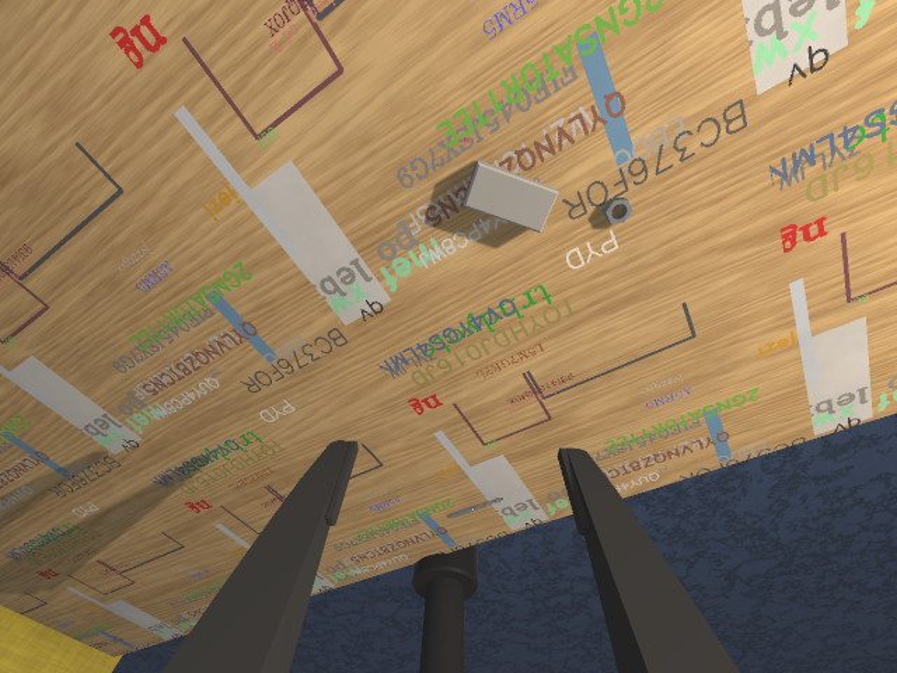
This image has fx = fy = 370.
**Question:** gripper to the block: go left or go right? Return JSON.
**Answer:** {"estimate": "right"}

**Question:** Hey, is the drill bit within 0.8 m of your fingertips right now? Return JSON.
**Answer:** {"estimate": true}

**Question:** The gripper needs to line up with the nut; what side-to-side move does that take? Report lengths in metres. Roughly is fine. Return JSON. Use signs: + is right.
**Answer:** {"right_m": 0.12}

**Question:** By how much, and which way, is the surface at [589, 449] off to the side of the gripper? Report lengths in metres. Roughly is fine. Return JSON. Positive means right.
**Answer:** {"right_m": 0.14}

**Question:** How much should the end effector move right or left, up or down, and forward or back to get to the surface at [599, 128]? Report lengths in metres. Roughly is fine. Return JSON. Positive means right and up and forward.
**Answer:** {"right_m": 0.09, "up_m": 0.09, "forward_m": 0.19}

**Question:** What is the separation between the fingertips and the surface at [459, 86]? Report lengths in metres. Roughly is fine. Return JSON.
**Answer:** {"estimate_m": 0.23}

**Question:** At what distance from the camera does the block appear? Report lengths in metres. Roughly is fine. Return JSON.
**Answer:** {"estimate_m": 0.25}

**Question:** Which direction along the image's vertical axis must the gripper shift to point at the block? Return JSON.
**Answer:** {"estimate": "up"}

